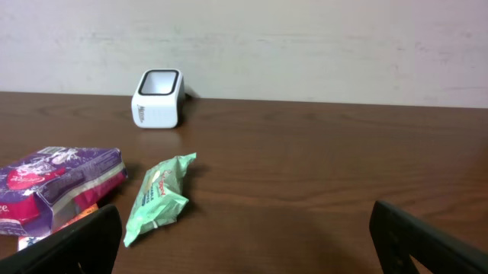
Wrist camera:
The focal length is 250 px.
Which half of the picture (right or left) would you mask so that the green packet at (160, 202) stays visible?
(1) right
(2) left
1

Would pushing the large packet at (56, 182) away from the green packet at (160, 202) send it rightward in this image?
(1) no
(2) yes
1

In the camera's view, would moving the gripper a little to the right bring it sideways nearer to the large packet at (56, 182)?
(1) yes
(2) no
2

